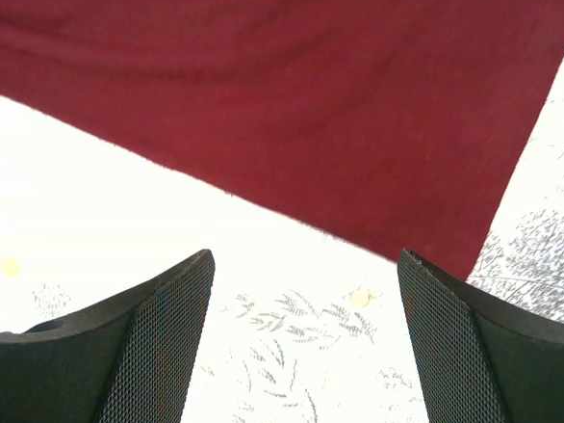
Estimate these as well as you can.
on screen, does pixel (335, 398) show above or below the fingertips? below
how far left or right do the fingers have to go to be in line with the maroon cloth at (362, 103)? right: 3 centimeters
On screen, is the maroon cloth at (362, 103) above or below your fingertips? above
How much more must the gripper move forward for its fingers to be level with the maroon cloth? ~10 centimeters
